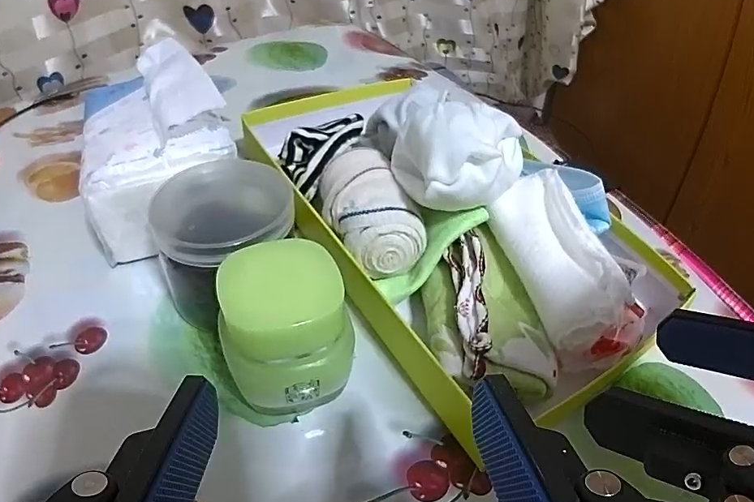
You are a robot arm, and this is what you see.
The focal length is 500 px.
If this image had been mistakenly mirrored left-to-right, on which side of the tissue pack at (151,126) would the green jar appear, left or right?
left
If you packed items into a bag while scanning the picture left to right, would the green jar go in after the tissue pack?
yes
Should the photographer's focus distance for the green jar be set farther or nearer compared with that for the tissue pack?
nearer
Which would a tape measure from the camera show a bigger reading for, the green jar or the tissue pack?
the tissue pack
